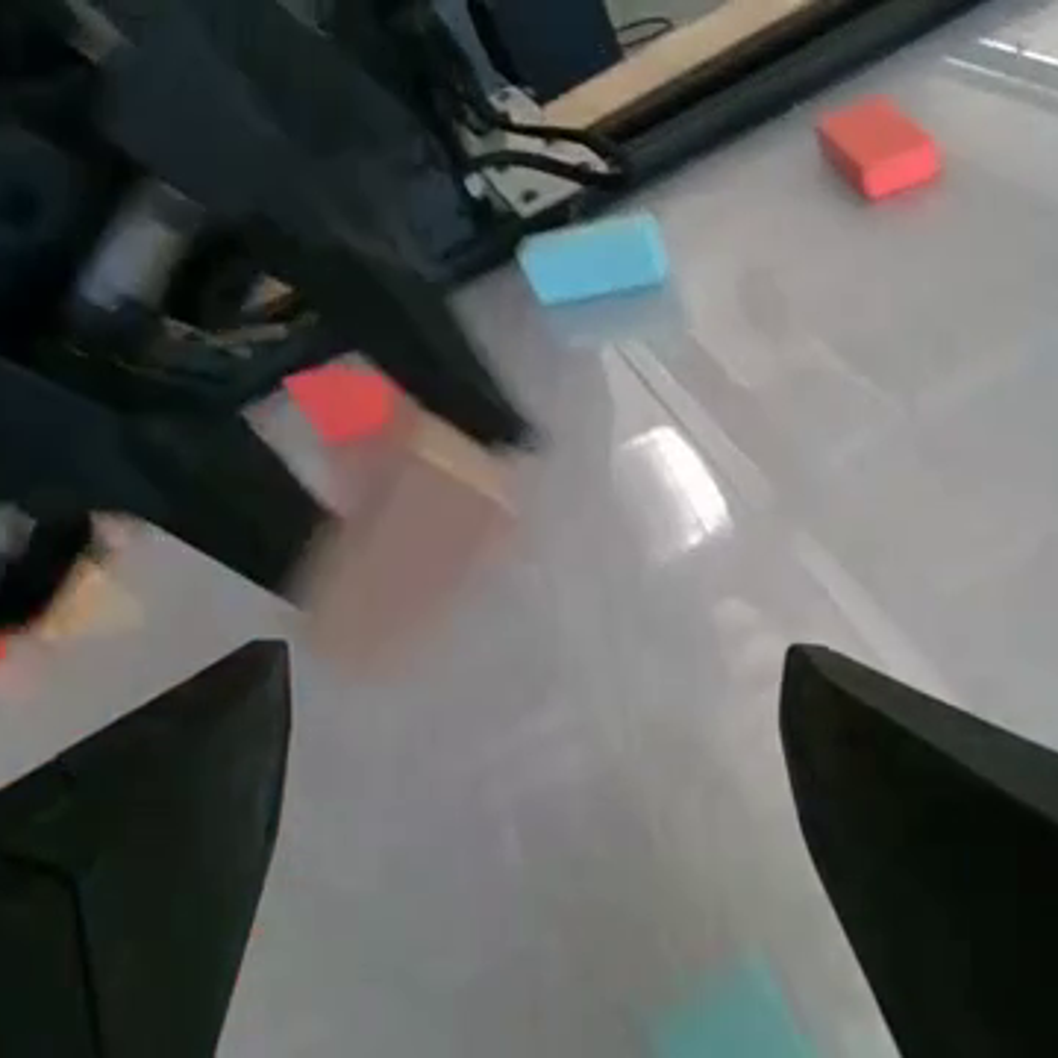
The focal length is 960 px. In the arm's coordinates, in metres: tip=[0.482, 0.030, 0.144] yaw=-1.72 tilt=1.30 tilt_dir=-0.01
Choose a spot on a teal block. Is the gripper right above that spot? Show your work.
Teal block: at (742, 1003)
Going straight down, the gripper lands: below the picture
Offset right in the picture: about -0.012 m
Offset up in the picture: about 0.026 m
Picture right, in the arm's axes = (cos(yaw), sin(yaw)) = (cos(-1.72), sin(-1.72)) = (-0.149, -0.989)
Picture up, in the arm's axes = (-sin(yaw), cos(yaw)) = (0.989, -0.149)
Move = offset right * picture right + offset up * picture up = -0.012 * (-0.149, -0.989) + 0.026 * (0.989, -0.149) = (0.028, 0.008) m
Target = tip + move = (0.482, 0.030) + (0.028, 0.008) = (0.510, 0.038) m
Length of the move = sqrt(0.028^2 + 0.008^2) = 0.029 m
Lined up (within 0.02 m)? 0.029 >= 0.02, so no
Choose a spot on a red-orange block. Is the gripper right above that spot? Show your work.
Red-orange block: at (880, 148)
Going straight down, the gripper lands: below the picture
Offset right in the picture: about 0.134 m
Offset up in the picture: about 0.335 m
Picture right, in the arm's axes = (cos(yaw), sin(yaw)) = (cos(-1.72), sin(-1.72)) = (-0.149, -0.989)
Picture up, in the arm's axes = (-sin(yaw), cos(yaw)) = (0.989, -0.149)
Move = offset right * picture right + offset up * picture up = 0.134 * (-0.149, -0.989) + 0.335 * (0.989, -0.149) = (0.311, -0.182) m
Target = tip + move = (0.482, 0.030) + (0.311, -0.182) = (0.793, -0.152) m
Length of the move = sqrt(0.311^2 + (-0.182)^2) = 0.360 m
Lined up (within 0.02 m)? 0.360 >= 0.02, so no
